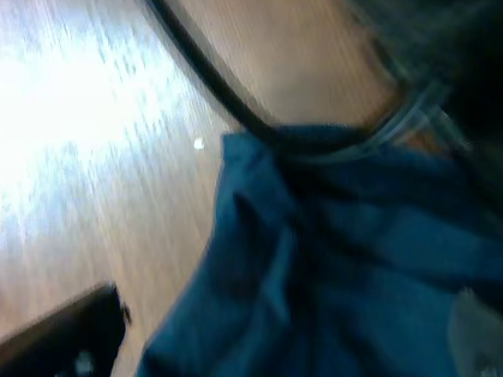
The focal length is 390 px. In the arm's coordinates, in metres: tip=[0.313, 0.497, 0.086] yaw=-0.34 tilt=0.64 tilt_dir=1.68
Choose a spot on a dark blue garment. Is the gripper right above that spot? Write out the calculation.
Dark blue garment: at (353, 243)
Going straight down, the gripper lands at: (345, 266)
Offset right in the image ~ 0.004 m
Offset up in the image ~ 0.010 m
Image right, in the arm's axes = (cos(yaw), sin(yaw)) = (cos(-0.34), sin(-0.34)) = (0.943, -0.333)
Image up, in the arm's axes = (-sin(yaw), cos(yaw)) = (0.333, 0.943)
Move = offset right * image right + offset up * image up = 0.004 * (0.943, -0.333) + 0.010 * (0.333, 0.943) = (0.007, 0.008) m
Goal = tip + move = (0.313, 0.497) + (0.007, 0.008) = (0.320, 0.505) m
Distance to move = sqrt(0.007**2 + 0.008**2) = 0.011 m
Lined up (within 0.02 m)? 0.011 < 0.02, so yes
